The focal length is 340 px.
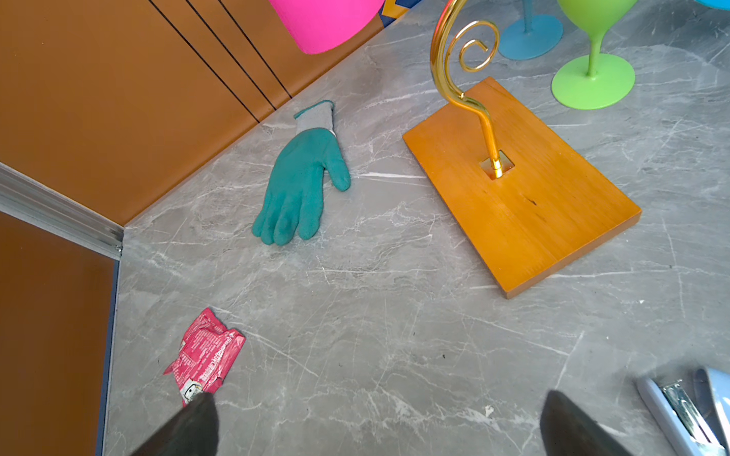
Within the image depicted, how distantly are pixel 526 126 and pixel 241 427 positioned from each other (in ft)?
1.296

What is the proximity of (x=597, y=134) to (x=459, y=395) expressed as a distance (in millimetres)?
260

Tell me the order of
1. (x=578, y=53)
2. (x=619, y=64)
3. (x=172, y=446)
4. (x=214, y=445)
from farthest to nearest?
(x=578, y=53), (x=619, y=64), (x=214, y=445), (x=172, y=446)

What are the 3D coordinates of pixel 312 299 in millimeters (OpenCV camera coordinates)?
(-57, 72, 378)

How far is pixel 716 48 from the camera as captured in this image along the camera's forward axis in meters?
0.302

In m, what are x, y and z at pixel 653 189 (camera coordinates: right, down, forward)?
(0.242, -0.030, 0.274)

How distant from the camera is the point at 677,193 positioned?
0.871ft

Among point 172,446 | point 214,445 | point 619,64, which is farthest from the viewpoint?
point 619,64

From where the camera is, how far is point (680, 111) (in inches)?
11.49

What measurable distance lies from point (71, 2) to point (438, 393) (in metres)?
0.598

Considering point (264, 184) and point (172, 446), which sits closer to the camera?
point (172, 446)

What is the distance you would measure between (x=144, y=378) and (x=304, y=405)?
0.238 metres

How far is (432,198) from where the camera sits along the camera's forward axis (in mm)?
368

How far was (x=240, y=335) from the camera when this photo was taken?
1.294 feet

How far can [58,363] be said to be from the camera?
1.535ft

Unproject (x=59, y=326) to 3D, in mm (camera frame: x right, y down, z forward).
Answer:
(-421, 127, 499)

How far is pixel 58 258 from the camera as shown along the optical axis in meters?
0.560

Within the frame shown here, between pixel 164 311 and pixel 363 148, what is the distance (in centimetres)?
33.5

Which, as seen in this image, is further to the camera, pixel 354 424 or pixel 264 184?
pixel 264 184

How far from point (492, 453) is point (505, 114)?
28.8cm

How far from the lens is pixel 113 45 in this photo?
48.1 cm

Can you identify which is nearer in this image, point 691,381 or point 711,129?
point 691,381

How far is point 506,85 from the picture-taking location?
39.4 centimetres
